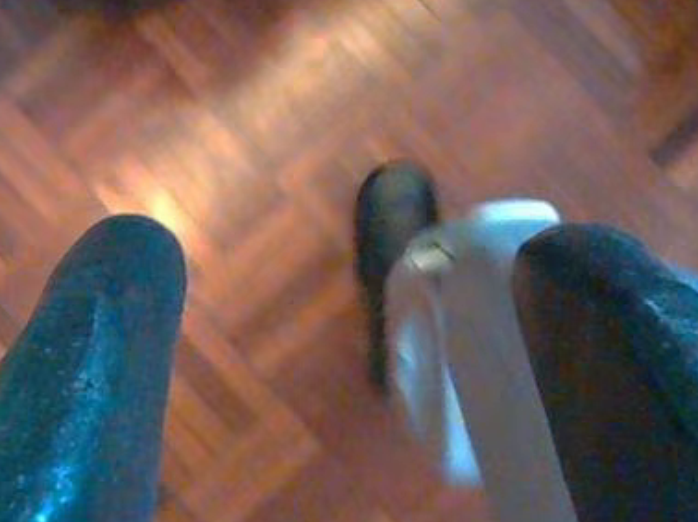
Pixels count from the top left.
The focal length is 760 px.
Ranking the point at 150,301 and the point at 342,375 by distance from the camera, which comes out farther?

the point at 342,375

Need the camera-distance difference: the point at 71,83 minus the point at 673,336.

0.548 m

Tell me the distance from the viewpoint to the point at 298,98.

0.631 m

